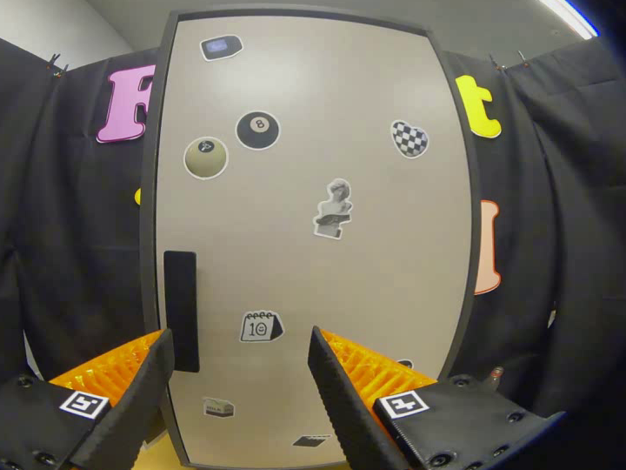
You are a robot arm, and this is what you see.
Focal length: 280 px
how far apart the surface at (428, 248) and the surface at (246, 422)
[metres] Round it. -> 0.32 m
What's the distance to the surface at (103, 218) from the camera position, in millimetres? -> 633 mm
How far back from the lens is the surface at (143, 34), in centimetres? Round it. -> 119 cm
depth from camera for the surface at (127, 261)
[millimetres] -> 648 mm
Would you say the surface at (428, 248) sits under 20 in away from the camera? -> yes
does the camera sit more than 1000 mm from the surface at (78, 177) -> no
